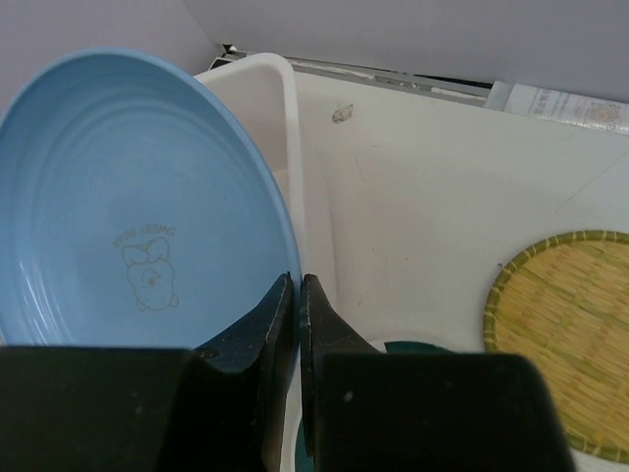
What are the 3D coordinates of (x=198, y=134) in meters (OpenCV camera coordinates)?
(-0.052, -0.048, 0.172)

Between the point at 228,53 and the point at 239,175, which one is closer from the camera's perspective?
the point at 239,175

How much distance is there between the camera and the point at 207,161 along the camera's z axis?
173 millimetres

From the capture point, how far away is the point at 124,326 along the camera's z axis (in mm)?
201

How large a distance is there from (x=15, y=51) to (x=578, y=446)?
2.221 ft

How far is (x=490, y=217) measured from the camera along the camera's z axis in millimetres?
382

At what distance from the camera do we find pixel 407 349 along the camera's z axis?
1.167 ft

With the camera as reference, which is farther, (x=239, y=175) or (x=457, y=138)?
(x=457, y=138)

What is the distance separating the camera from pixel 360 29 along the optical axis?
476 mm

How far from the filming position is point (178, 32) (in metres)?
0.597

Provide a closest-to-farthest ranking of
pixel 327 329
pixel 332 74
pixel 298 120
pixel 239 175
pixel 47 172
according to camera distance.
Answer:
pixel 327 329, pixel 239 175, pixel 47 172, pixel 298 120, pixel 332 74

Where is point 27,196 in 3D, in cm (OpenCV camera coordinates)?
(-15.6, -2.5, 20.7)

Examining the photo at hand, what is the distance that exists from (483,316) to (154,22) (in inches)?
23.28

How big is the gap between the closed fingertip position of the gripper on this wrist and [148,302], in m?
0.092

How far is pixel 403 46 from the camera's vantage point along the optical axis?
1.530 ft

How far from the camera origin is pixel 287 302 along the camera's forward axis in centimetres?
11.3

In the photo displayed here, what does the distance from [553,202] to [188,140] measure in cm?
34.7

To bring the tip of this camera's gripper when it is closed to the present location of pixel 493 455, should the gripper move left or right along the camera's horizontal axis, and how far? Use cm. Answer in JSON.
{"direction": "right", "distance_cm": 2.0}

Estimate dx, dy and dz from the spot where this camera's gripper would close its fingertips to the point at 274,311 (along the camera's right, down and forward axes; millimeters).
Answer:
(-4, 2, -46)

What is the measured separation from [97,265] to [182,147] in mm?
83

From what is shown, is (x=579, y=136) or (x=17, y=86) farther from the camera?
(x=17, y=86)

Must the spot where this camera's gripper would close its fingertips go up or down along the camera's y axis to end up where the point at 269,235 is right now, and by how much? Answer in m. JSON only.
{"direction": "up", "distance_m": 0.019}

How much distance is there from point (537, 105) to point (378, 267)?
0.249m

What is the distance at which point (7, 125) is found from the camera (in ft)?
0.615

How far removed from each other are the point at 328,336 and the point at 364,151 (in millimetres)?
398

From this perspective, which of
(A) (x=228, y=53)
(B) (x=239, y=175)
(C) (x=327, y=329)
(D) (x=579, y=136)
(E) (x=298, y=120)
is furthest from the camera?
(A) (x=228, y=53)

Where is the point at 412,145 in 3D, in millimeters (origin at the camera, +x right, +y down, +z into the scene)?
(112, -111, 441)
